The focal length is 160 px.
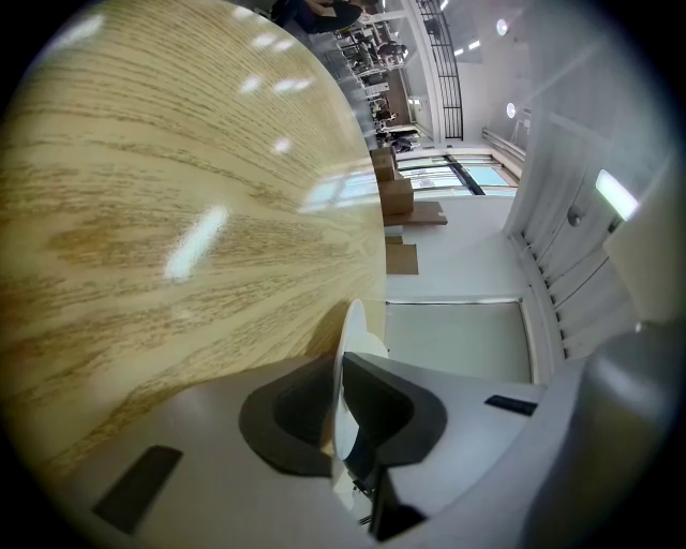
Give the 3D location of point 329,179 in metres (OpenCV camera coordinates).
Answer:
(-0.009, -0.084, 0.129)

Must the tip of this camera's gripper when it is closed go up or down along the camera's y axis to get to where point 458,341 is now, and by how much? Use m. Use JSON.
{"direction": "down", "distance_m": 0.776}

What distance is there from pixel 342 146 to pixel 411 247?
2620 mm

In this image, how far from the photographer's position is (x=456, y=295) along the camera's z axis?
74.74 inches

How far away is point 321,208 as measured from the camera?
117 mm

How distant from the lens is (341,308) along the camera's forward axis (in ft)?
0.503

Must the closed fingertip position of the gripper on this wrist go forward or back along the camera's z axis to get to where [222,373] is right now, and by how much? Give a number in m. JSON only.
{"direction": "back", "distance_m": 0.061}

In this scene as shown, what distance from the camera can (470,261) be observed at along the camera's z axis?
2025mm

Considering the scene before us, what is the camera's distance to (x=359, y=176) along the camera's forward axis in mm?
217

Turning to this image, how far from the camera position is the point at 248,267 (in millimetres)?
62

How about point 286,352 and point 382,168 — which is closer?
point 286,352

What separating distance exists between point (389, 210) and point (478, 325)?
2.171 meters

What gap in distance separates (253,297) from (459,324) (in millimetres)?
2429

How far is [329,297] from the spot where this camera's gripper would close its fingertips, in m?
0.044

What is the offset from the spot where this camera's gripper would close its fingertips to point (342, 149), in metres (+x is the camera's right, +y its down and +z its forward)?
(-0.005, -0.196, 0.046)

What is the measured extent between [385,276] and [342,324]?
1.173 feet

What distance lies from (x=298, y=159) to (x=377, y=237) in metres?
0.283

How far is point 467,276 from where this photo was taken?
194.6 centimetres

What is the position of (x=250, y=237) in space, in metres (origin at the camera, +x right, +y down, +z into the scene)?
(-0.037, -0.016, 0.062)

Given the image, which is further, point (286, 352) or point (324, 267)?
point (324, 267)

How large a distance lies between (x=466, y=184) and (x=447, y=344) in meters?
4.128

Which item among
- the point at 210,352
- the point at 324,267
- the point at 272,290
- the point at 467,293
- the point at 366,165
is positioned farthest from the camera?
the point at 467,293

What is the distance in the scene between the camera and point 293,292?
89mm

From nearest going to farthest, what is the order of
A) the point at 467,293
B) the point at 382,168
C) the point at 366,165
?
1. the point at 366,165
2. the point at 467,293
3. the point at 382,168

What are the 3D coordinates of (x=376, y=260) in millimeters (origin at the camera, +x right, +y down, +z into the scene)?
(79, -34, 338)

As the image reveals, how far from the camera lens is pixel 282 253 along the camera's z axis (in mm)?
81

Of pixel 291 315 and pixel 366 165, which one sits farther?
pixel 366 165
